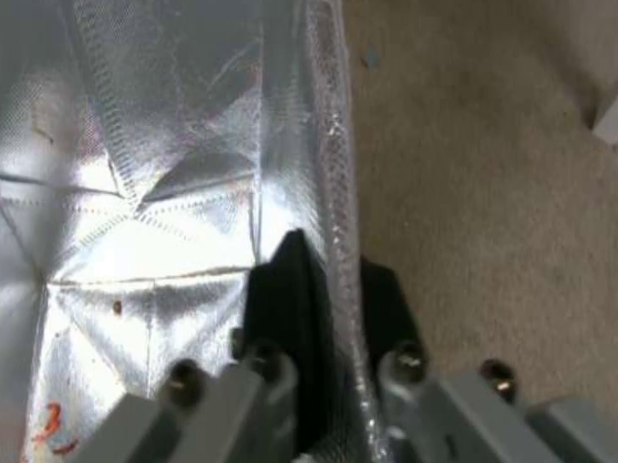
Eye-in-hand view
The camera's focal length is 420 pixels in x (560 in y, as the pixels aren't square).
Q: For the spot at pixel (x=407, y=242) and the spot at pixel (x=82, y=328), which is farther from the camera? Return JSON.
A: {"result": "spot at pixel (x=407, y=242)"}
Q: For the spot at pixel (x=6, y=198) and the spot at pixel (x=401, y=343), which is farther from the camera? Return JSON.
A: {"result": "spot at pixel (x=6, y=198)"}
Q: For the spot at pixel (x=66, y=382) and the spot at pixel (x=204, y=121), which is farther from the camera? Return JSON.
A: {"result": "spot at pixel (x=66, y=382)"}
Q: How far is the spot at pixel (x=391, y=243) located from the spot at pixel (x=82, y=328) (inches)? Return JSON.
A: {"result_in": 11.9}
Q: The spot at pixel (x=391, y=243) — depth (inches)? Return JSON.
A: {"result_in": 17.1}
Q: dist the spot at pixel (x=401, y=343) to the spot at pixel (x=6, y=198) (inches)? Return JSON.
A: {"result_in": 11.3}
